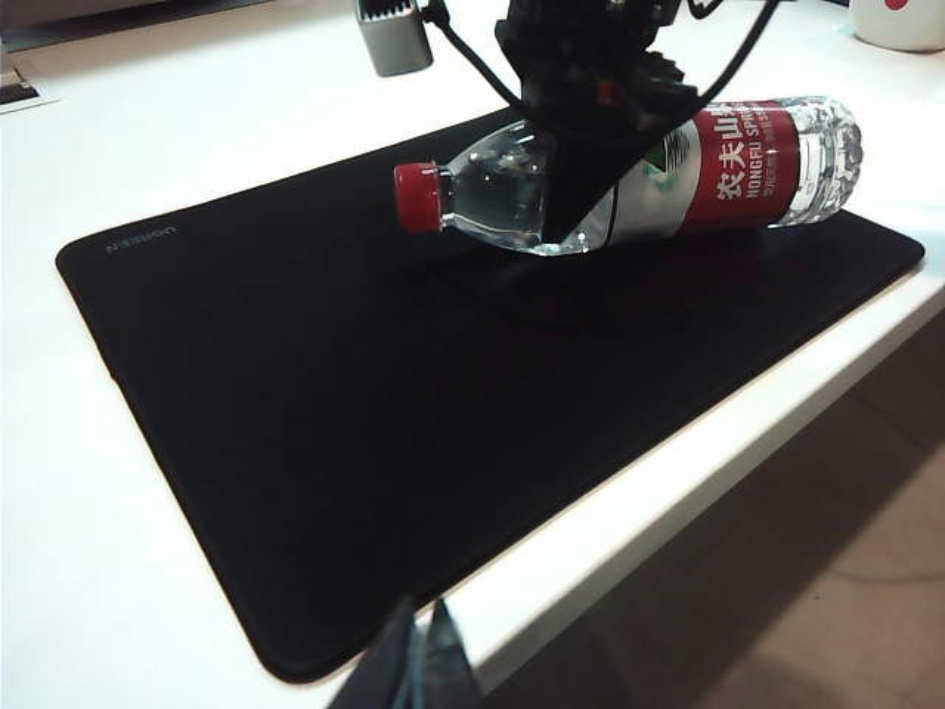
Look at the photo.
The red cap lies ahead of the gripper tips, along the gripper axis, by 24.1 centimetres.
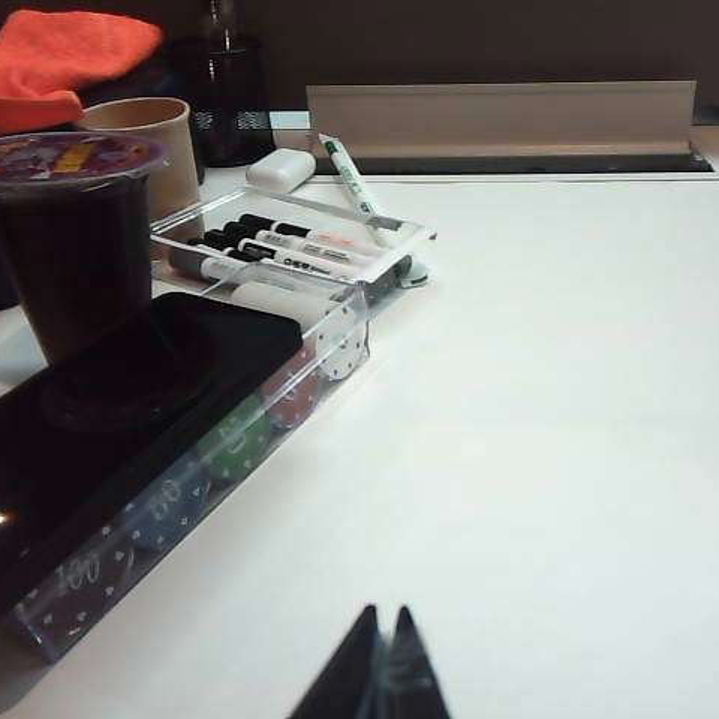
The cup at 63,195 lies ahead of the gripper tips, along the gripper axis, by 20.6 centimetres.
